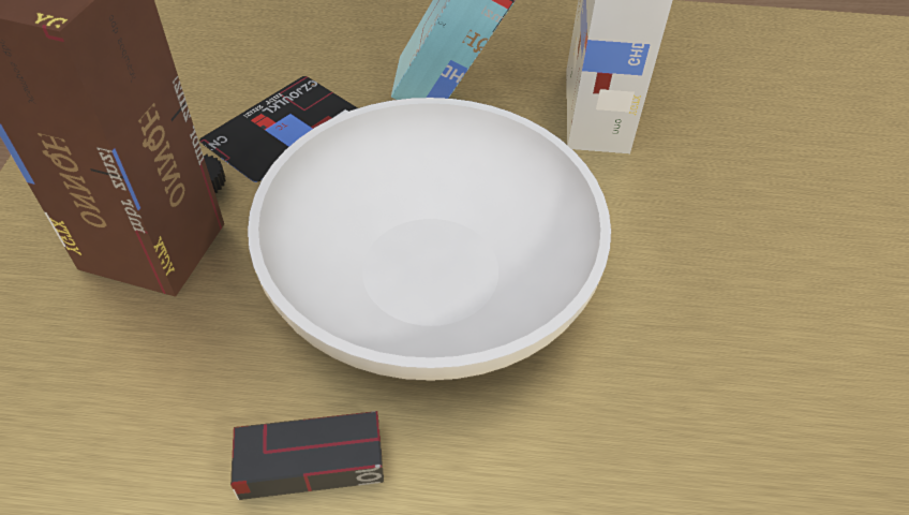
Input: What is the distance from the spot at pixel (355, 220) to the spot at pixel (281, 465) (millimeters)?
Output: 143 mm
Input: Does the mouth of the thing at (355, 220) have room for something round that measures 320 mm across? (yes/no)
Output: no
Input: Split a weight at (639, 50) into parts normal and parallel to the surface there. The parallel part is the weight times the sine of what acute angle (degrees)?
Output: 90°
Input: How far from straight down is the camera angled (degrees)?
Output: 39°
